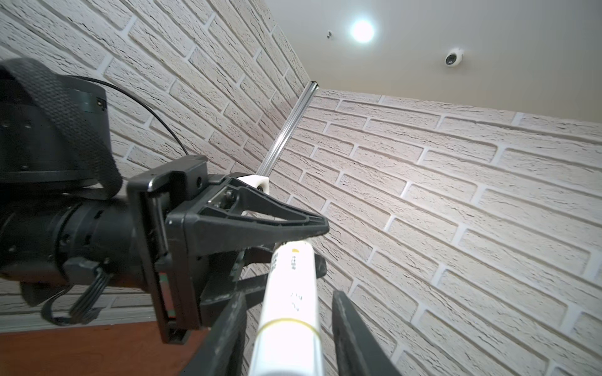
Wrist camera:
Point (490, 273) closer than point (339, 101)? Return JSON.
Answer: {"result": true}
Camera distance of point (377, 237) in cm? Return JSON.
Answer: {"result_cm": 56.1}
Work out how far point (508, 134) is from the camera's viewpoint. (Unit: cm) Return JSON.
Answer: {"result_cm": 47.9}
